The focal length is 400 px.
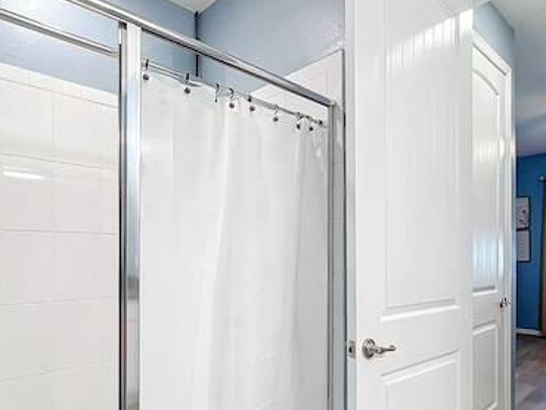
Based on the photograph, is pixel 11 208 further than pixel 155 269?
Yes

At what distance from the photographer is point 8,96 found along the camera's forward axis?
5.40 ft

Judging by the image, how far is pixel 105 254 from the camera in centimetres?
186

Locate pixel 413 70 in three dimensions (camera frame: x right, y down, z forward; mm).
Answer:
(477, -456, 1553)

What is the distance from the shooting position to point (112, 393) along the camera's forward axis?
1.79 meters

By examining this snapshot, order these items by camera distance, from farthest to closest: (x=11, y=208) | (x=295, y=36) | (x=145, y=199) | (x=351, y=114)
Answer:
(x=295, y=36) → (x=11, y=208) → (x=351, y=114) → (x=145, y=199)

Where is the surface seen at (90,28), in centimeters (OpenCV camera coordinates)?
(-89, -83, 198)

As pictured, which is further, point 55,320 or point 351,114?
point 55,320

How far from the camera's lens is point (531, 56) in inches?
138

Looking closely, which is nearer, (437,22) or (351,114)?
(351,114)

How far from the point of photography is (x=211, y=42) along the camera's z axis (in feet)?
8.12

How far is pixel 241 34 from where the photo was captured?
90.4 inches

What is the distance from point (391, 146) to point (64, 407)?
1.73 m

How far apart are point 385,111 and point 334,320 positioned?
0.83 m

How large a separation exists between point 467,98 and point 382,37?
621 millimetres

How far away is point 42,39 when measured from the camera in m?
1.79

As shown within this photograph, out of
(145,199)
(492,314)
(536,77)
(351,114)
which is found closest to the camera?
(145,199)

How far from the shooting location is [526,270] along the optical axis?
20.6ft

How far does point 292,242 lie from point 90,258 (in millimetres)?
984

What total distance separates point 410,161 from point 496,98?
5.21ft

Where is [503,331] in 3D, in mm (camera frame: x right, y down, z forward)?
(1409, 801, 2593)

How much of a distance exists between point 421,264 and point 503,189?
1.55 metres

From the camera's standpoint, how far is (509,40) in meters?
3.07
